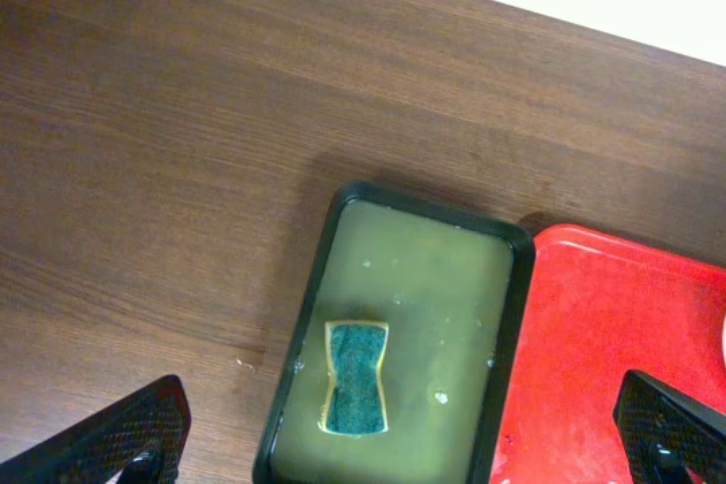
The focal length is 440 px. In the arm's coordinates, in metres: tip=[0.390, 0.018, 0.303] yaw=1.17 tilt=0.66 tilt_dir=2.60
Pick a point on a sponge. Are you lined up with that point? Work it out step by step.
Sponge: at (355, 338)
Spot straight below the gripper: (367, 346)
Error right in the image ≈ -0.009 m
Error up in the image ≈ 0.007 m
Image right, in the arm's axes = (cos(yaw), sin(yaw)) = (cos(1.17), sin(1.17)) = (0.390, 0.921)
Image up, in the arm's axes = (-sin(yaw), cos(yaw)) = (-0.921, 0.390)
Move = error right × image right + error up × image up = -0.009 × (0.390, 0.921) + 0.007 × (-0.921, 0.390) = (-0.010, -0.006) m
Goal = tip + move = (0.390, 0.018) + (-0.010, -0.006) = (0.380, 0.012) m
Distance to move = √((-0.010)² + (-0.006)²) = 0.012 m
Lined up (within 0.02 m)? 0.012 < 0.02, so yes
